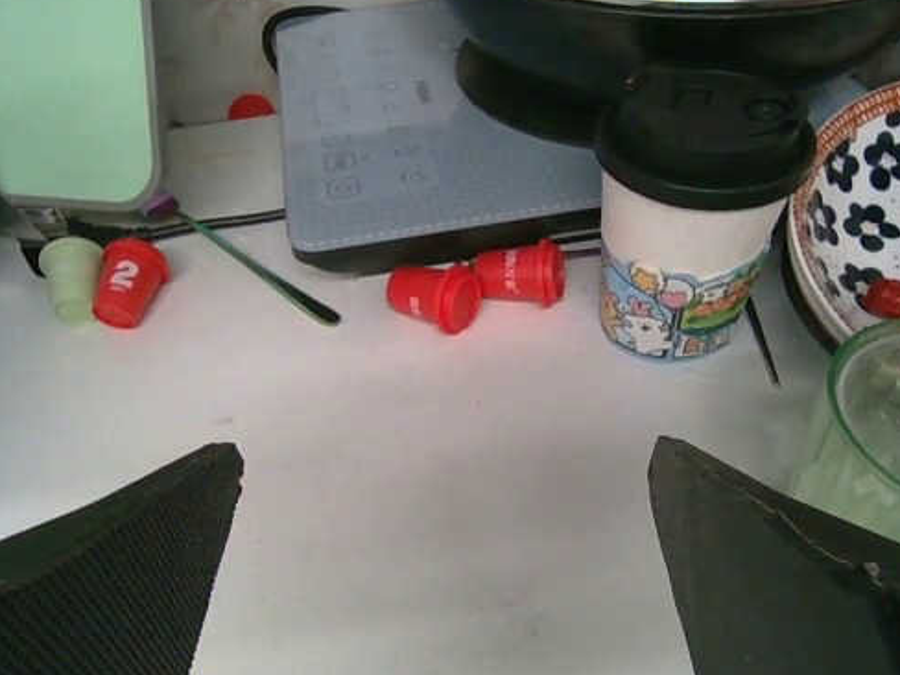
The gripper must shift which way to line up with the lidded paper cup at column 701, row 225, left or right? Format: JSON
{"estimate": "right"}
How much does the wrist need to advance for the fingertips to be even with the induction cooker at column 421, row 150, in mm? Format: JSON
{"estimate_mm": 282}
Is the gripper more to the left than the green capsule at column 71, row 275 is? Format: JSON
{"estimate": false}
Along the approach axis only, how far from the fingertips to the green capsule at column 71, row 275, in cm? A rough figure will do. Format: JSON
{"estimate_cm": 21}
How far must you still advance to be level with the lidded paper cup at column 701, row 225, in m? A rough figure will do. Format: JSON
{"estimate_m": 0.15}
